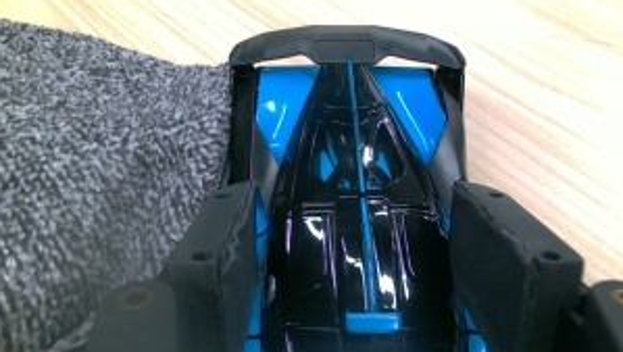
Prompt: Roughly how far is the spot at (446, 82) from the cloth near (38, 182) in the actual scene?
Response: 10.0cm

Prompt: How much more distant from the viewpoint is the spot at (517, 1) than the spot at (203, 246)?
Response: 12.6cm

Prompt: What's nearer the camera in this picture, the spot at (248, 144) or the spot at (503, 253)?
Response: The spot at (503, 253)

Prompt: Check whether the distance from the camera to the spot at (446, 82) is below 18cm.
Response: Yes

Prompt: For this image, determine the depth of the cloth near (38, 182).
Response: 10.0cm

Prompt: What's the depth to the car near (357, 255)?
Response: 8.5cm

Prompt: Find the distance between the spot at (609, 67) and the camera.
Response: 17.6cm

